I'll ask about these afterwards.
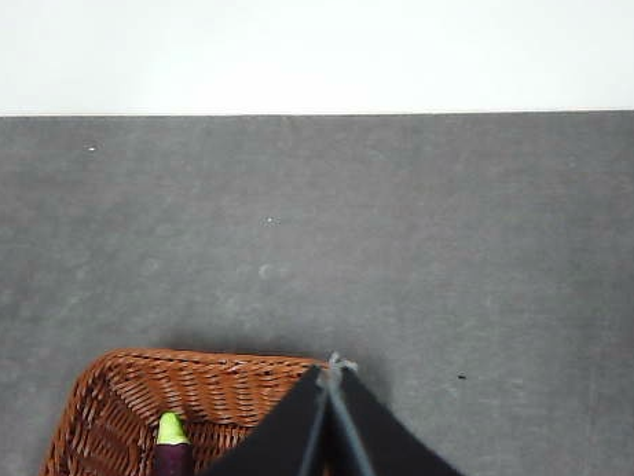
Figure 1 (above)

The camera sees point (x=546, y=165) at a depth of 565 mm.
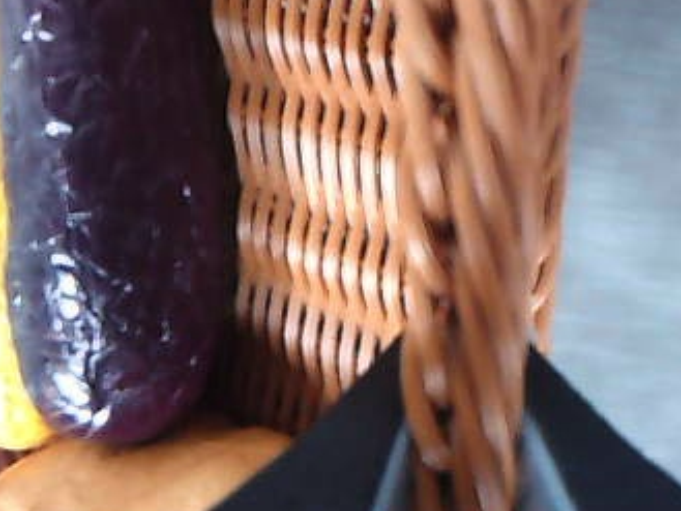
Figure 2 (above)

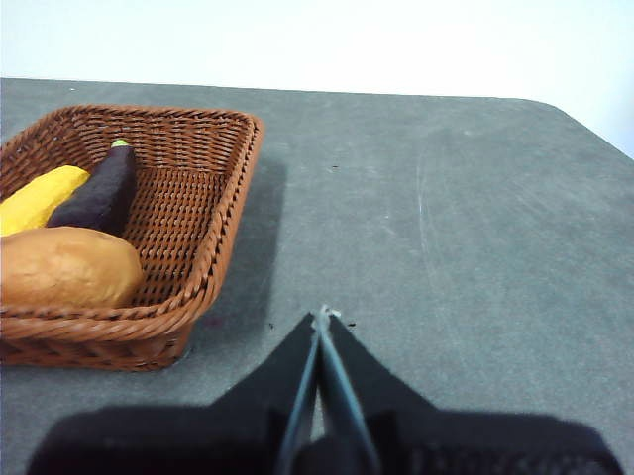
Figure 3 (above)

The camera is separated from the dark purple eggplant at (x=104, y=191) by 315 mm.
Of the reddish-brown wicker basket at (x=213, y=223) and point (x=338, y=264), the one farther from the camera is point (x=338, y=264).
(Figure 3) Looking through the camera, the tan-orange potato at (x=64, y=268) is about 226 mm away.
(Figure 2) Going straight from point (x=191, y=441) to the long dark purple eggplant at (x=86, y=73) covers 68 mm.
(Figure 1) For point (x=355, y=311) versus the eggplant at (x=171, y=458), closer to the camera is the eggplant at (x=171, y=458).
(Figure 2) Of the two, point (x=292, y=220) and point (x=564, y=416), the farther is point (x=292, y=220).
